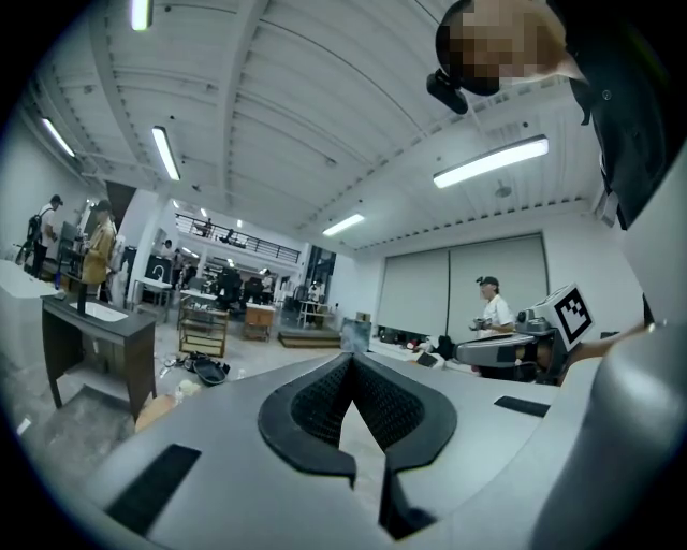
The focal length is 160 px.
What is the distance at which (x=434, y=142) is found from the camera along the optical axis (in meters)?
1.273

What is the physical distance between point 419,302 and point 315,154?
332.2 cm

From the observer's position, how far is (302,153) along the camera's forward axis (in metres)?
1.757

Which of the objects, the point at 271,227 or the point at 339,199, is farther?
the point at 271,227

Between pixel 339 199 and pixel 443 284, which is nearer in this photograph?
pixel 339 199

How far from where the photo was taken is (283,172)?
214.1 cm

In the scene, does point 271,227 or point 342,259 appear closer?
point 271,227

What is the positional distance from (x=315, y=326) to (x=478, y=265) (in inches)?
179.24

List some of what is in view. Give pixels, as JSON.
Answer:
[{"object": "cap", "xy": [488, 280]}]

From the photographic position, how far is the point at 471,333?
238.3cm

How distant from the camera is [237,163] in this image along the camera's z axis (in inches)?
76.03

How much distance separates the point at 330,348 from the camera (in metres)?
3.781

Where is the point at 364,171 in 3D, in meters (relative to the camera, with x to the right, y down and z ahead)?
(0.242, -1.372, 1.968)

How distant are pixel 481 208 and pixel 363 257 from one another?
323.8 cm

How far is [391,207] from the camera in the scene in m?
2.664

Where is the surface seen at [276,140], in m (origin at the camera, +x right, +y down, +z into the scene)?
(-0.852, -1.623, 1.558)

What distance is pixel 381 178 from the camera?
1.858 meters

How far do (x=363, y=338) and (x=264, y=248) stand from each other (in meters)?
5.961
